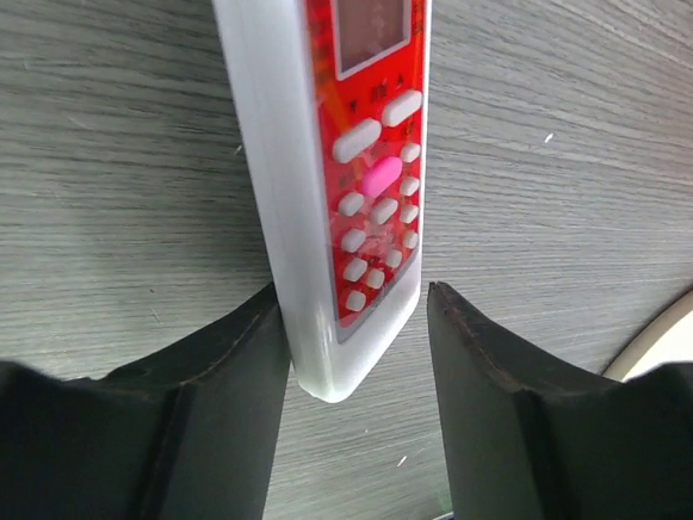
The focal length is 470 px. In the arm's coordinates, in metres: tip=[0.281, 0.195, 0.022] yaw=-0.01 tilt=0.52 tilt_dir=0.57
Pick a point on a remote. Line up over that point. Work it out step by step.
Remote: at (325, 25)
Spot straight below the gripper: (359, 289)
Offset right in the picture ≈ -0.016 m
Offset up in the picture ≈ 0.083 m
Picture right, in the arm's axes = (cos(yaw), sin(yaw)) = (cos(-0.01), sin(-0.01)) = (1.000, -0.010)
Picture up, in the arm's axes = (-sin(yaw), cos(yaw)) = (0.010, 1.000)
Move = offset right × picture right + offset up × picture up = -0.016 × (1.000, -0.010) + 0.083 × (0.010, 1.000) = (-0.015, 0.083) m
Target = tip + move = (0.281, 0.195) + (-0.015, 0.083) = (0.266, 0.278) m
Distance to move = √((-0.015)² + 0.083²) = 0.084 m
Already lined up (within 0.02 m)? 0.084 ≥ 0.02, so no
